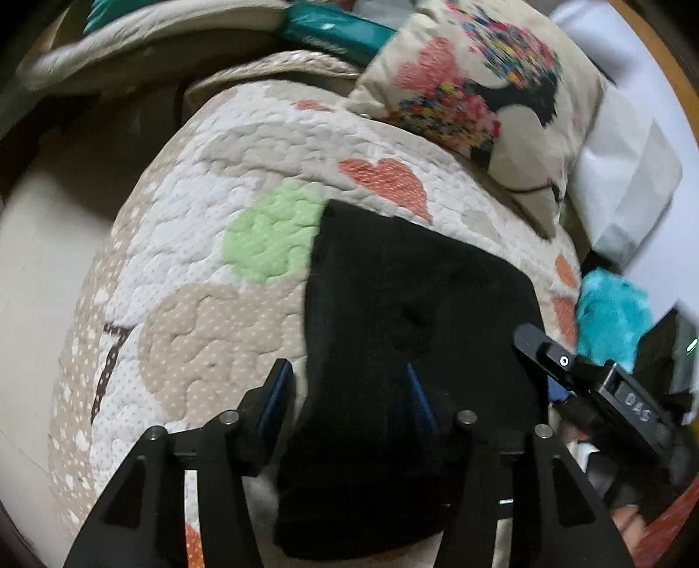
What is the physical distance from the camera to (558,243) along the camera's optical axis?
0.376 metres

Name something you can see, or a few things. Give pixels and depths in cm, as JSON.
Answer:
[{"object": "patterned pillow", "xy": [481, 88], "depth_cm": 21.5}, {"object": "black pants", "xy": [411, 306], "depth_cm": 16.1}, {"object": "quilted bedspread", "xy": [210, 227], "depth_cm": 14.8}]

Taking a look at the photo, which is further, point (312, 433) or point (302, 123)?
point (302, 123)

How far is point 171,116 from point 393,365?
577mm

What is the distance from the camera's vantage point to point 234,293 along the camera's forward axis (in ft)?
0.453

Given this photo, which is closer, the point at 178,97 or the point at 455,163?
the point at 455,163

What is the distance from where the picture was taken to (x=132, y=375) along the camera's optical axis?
0.101m

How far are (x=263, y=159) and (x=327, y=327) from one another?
0.141 meters

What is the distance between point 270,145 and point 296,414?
7.88 inches

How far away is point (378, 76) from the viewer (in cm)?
23.8

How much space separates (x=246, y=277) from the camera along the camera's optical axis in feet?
0.472

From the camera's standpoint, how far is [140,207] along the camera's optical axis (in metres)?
0.144

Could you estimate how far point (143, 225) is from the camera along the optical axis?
0.448 ft

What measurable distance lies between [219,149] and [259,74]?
0.165 m

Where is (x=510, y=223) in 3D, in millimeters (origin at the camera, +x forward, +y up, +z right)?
(312, 96, 223)

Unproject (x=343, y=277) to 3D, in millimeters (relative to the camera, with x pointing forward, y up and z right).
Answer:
(158, 10, -3)

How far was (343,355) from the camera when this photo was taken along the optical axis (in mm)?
138

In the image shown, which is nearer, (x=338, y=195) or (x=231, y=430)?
(x=231, y=430)
